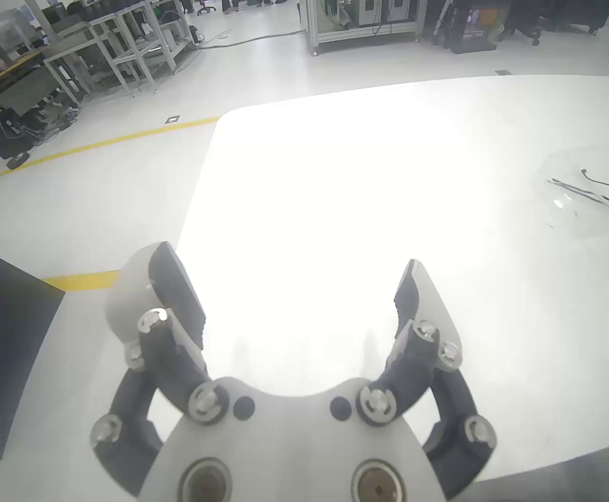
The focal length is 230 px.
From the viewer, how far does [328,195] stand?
0.301m

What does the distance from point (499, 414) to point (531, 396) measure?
1.21 inches

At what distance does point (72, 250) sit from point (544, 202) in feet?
6.775

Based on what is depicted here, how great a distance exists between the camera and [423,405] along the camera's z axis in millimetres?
164

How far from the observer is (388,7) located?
2.176 m

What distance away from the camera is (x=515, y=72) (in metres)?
1.811

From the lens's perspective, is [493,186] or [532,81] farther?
[532,81]

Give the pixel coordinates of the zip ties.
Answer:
[577,187]

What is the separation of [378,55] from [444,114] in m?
2.760

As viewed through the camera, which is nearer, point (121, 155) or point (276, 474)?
point (276, 474)

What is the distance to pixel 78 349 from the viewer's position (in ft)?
3.359

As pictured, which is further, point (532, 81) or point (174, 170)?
point (174, 170)

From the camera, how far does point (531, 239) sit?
22.7 cm

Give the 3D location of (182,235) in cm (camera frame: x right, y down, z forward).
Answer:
(-14.8, -2.1, 29.7)

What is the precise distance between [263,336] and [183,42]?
4542mm

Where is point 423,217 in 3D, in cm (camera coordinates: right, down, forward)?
(14.9, -4.0, 26.1)

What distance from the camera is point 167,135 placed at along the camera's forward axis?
78.71 inches

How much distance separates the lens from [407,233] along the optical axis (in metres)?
0.252
